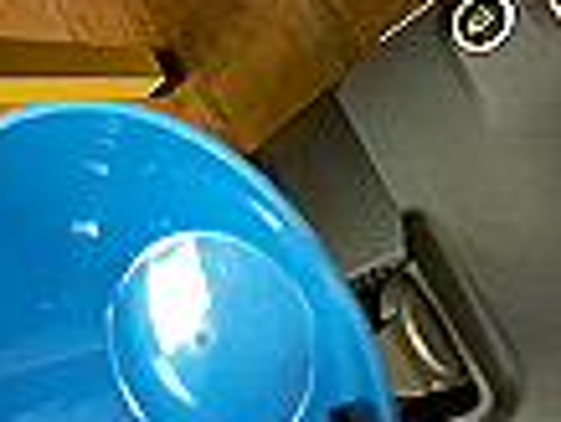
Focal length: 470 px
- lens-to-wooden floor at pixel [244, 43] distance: 942 millimeters.
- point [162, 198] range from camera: 153 millimeters.
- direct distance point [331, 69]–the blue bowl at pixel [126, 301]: 748 millimeters.
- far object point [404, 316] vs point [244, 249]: Point [404, 316].
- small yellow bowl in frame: No.
